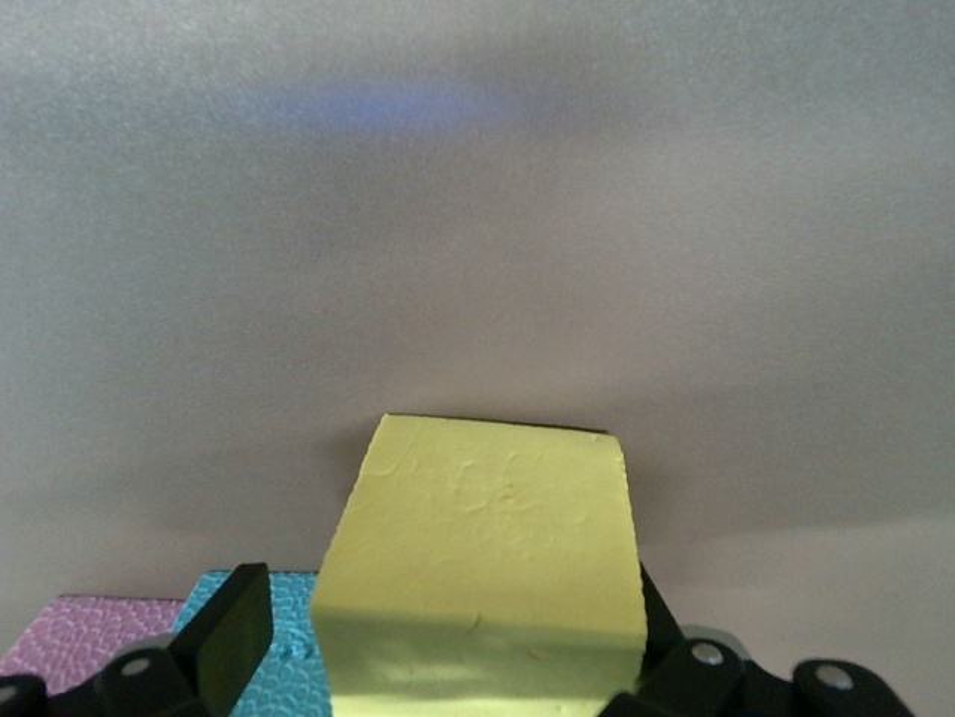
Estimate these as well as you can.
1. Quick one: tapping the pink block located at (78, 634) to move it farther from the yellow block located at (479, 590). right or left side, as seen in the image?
Right.
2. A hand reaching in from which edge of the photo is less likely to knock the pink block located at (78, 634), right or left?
Right.
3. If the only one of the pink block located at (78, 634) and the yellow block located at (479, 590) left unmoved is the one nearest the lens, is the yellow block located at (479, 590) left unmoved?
Yes.
